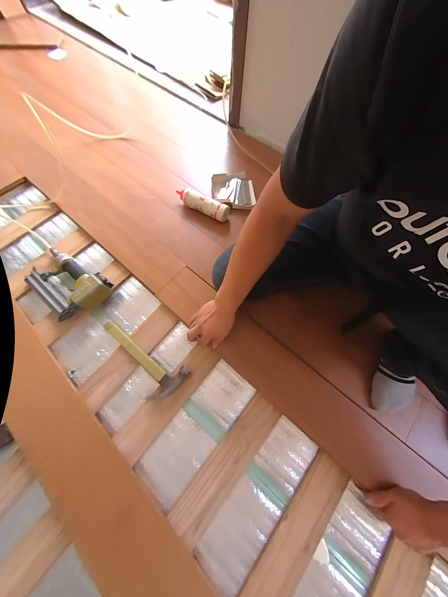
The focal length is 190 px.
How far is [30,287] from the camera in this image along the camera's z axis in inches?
24.77

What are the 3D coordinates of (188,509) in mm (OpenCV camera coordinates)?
(-83, 489, 447)

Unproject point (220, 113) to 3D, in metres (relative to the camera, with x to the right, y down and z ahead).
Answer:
(-0.019, -1.001, 1.043)

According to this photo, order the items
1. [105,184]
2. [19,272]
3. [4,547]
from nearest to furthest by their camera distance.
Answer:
[4,547] → [19,272] → [105,184]

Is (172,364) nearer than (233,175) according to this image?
Yes

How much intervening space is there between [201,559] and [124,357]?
19.00 inches

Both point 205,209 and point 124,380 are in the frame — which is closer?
point 124,380

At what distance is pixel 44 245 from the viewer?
69.8 centimetres

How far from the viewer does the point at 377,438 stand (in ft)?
1.555

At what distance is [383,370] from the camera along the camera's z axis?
523 mm

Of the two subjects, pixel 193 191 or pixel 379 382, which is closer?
pixel 379 382

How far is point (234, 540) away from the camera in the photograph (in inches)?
17.06

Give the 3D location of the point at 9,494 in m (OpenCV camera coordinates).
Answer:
(-0.505, 0.461, 0.453)

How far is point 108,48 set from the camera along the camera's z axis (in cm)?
119.8

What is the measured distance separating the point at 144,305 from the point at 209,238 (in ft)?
1.055

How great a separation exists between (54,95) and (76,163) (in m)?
0.613

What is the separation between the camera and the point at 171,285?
0.623 meters

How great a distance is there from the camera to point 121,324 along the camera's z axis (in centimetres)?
60.4

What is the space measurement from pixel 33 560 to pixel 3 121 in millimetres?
1677

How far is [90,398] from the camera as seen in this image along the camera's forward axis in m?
0.519

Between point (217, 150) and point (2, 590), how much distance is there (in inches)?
62.26

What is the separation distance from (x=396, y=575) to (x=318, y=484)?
218 mm

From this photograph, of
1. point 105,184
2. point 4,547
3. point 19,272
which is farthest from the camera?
point 105,184
